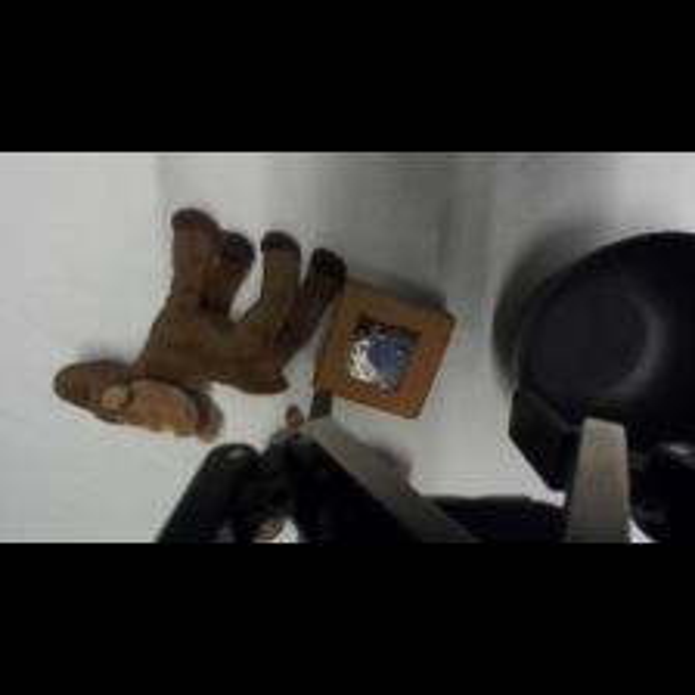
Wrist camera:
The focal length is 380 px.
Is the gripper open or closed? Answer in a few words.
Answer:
It is open.
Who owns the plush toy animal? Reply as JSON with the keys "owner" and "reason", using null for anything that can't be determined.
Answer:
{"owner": null, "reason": "The photo can't show who owns the toy."}
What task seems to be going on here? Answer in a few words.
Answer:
Possibly picking up tabletop objects.
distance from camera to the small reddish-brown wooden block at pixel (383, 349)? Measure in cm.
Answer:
29.4cm
